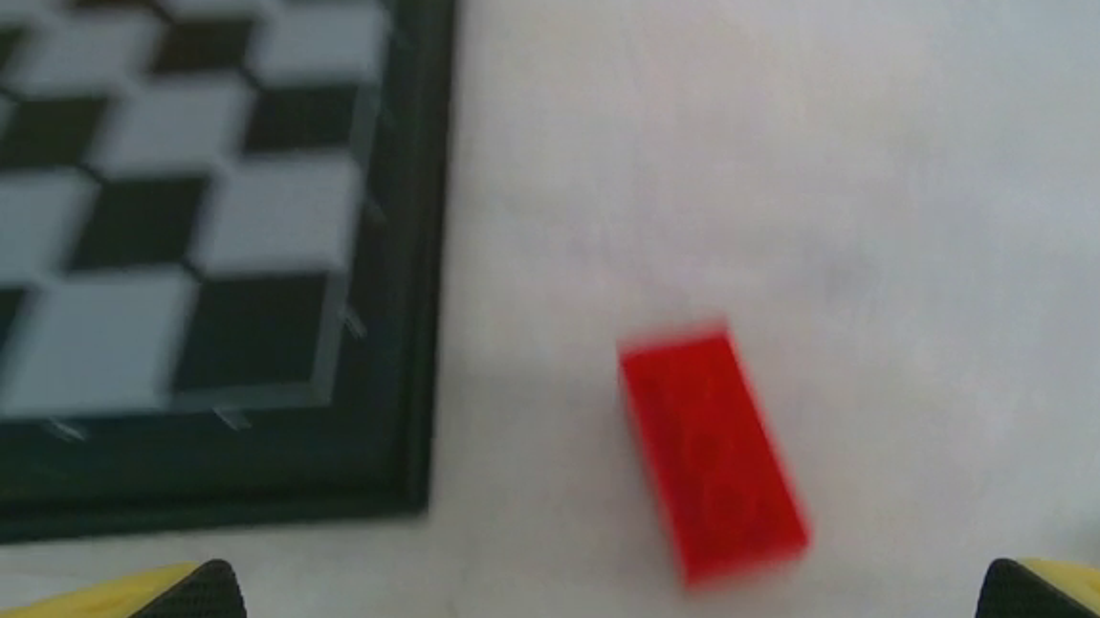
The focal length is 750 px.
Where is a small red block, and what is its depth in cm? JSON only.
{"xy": [712, 454], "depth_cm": 18.9}
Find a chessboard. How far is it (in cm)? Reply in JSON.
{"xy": [192, 182], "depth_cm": 22.0}
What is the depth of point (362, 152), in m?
0.226
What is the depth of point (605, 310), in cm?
24.2
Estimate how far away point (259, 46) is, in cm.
25.6
